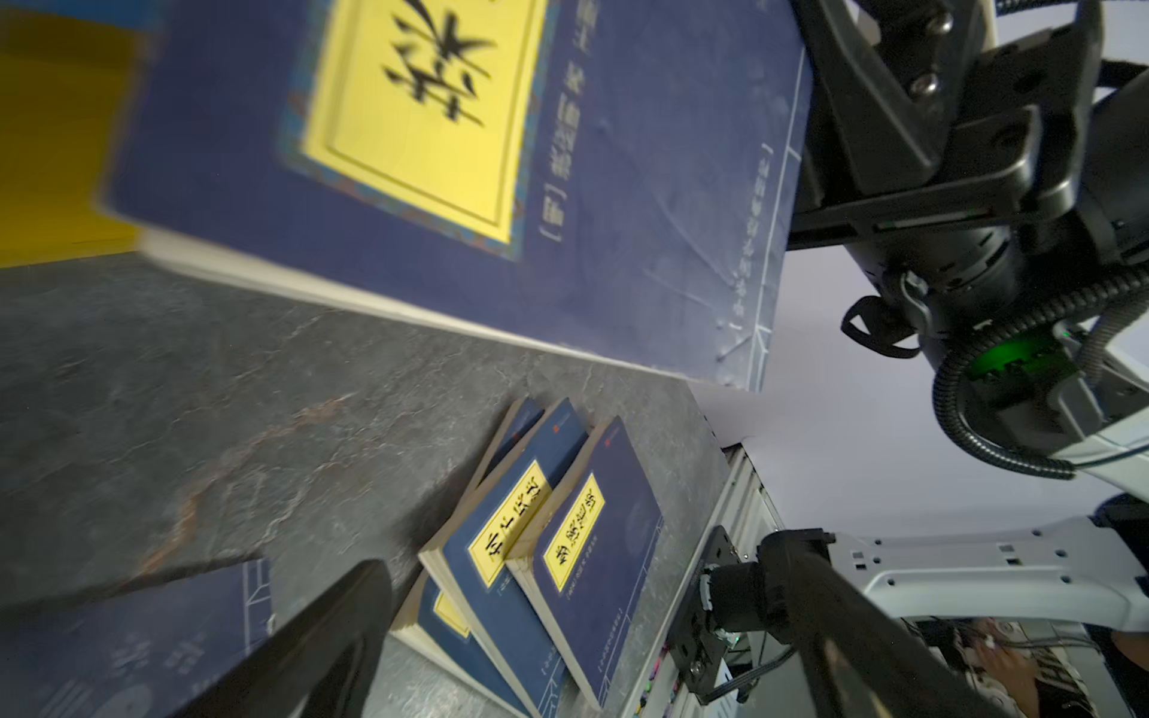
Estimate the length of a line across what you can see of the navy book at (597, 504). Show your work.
Real size ≈ 18.8 cm
Endpoints: (553, 640), (623, 425)
Size in pixels = √((623 − 553)² + (640 − 425)²) = 226 px
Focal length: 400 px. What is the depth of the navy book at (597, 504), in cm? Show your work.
Distance = focal length × real size / size in pixels = 400 × 18.8 / 226 = 33.3 cm
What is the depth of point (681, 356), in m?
0.106
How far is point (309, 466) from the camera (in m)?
0.239
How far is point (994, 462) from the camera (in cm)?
22.8
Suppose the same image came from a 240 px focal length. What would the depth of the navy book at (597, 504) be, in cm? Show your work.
Distance = focal length × real size / size in pixels = 240 × 18.8 / 226 = 20.0 cm
